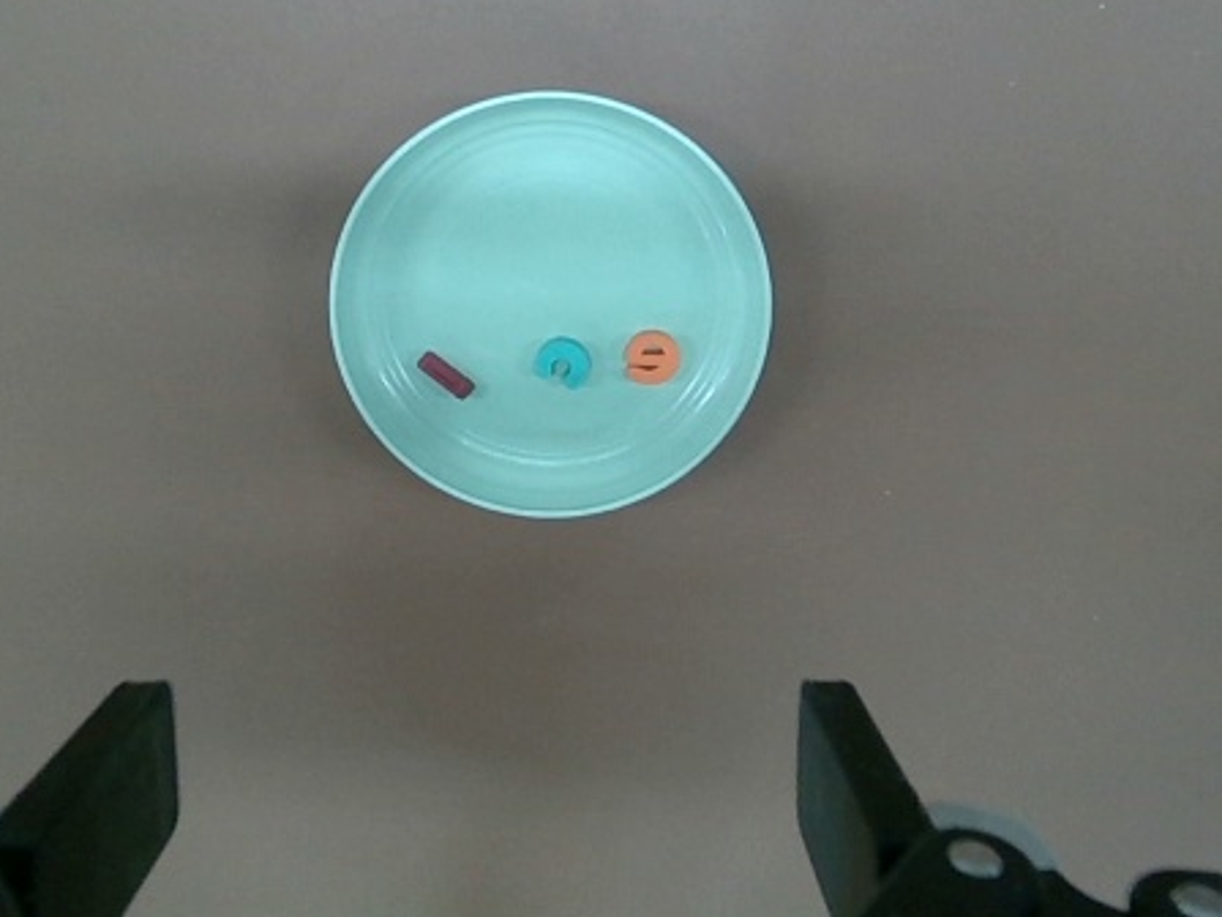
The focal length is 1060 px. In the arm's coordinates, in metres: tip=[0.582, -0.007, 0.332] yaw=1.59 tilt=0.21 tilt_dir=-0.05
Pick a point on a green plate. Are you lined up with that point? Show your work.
Green plate: at (538, 216)
Where the gripper would land: (542, 227)
Error right in the image: about -0.002 m
Error up in the image: about 0.005 m
Image right, in the arm's axes = (cos(yaw), sin(yaw)) = (cos(1.59), sin(1.59)) = (-0.019, 1.000)
Image up, in the arm's axes = (-sin(yaw), cos(yaw)) = (-1.000, -0.019)
Move = error right * image right + error up * image up = -0.002 * (-0.019, 1.000) + 0.005 * (-1.000, -0.019) = (-0.005, -0.002) m
Goal = tip + move = (0.582, -0.007) + (-0.005, -0.002) = (0.577, -0.009) m
Length of the move = sqrt((-0.005)^2 + (-0.002)^2) = 0.005 m
Lined up (within 0.02 m)? 0.005 < 0.02, so yes
